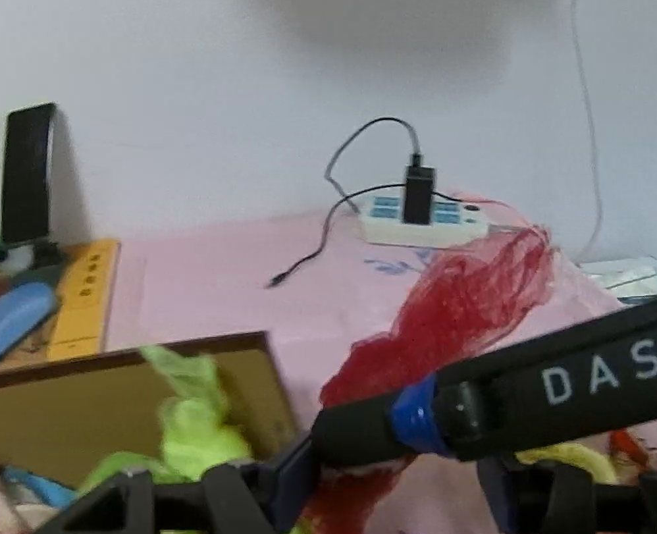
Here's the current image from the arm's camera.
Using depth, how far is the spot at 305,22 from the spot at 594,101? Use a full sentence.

The 3D distance between the spot at 305,22 and the spot at 594,101 comes to 50.6 centimeters.

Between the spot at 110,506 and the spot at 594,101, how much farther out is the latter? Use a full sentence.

Relative to the spot at 110,506, the spot at 594,101 is further back by 63.9 centimeters.

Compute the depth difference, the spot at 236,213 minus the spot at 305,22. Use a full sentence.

The difference in camera distance, the spot at 236,213 minus the spot at 305,22, is 9.6 centimeters.

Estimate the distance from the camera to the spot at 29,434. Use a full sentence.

The scene depth at the spot at 29,434 is 25.5 centimeters.

